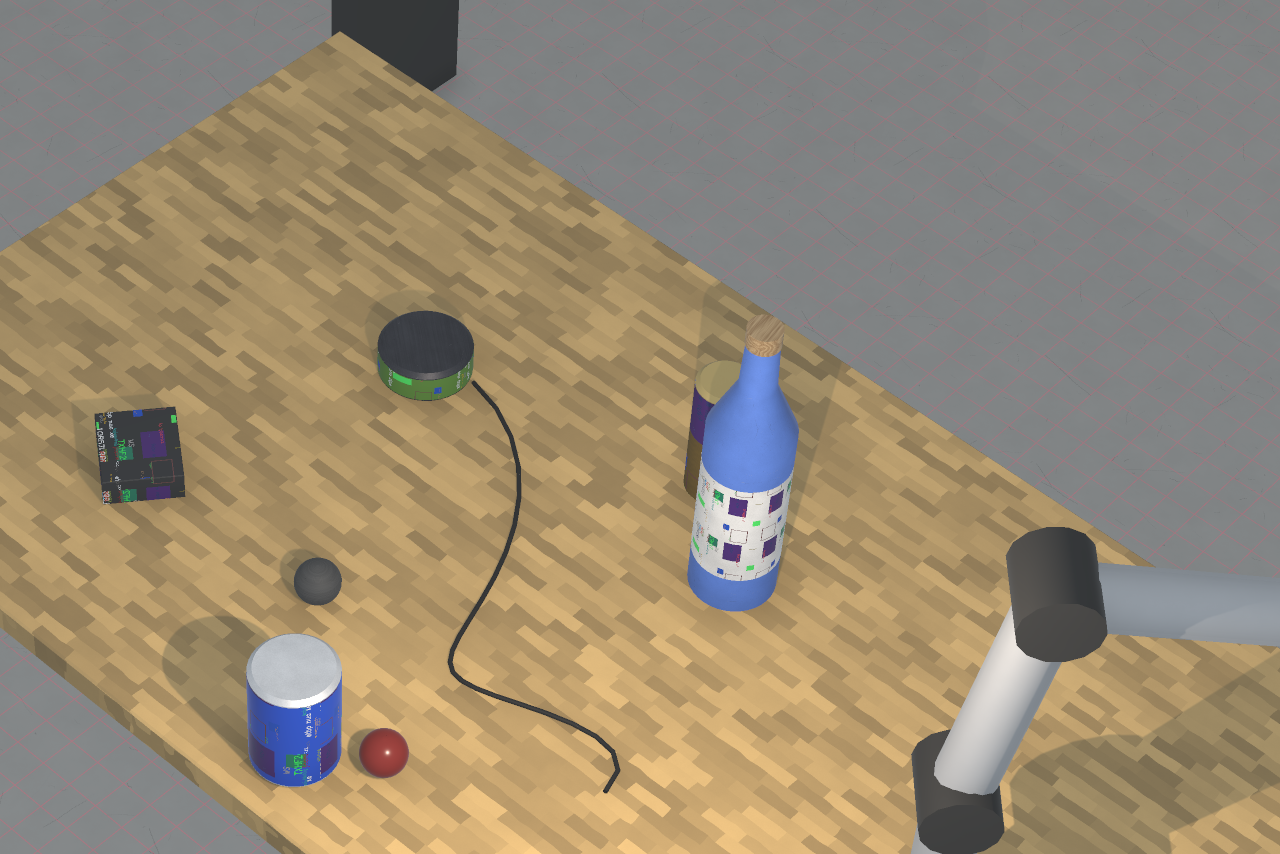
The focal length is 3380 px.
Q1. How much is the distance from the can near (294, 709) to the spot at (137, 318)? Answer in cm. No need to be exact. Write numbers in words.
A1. fifty-five centimetres

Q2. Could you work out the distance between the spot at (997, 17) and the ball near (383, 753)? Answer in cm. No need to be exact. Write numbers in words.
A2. two hundred eighteen centimetres

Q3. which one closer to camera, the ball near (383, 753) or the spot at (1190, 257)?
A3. the ball near (383, 753)

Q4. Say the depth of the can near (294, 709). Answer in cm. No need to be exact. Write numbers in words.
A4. two hundred sixty centimetres

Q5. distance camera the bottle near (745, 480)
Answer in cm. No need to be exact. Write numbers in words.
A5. two hundred seventy-one centimetres

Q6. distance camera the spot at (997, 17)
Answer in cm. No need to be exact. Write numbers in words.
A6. four hundred fifty-seven centimetres

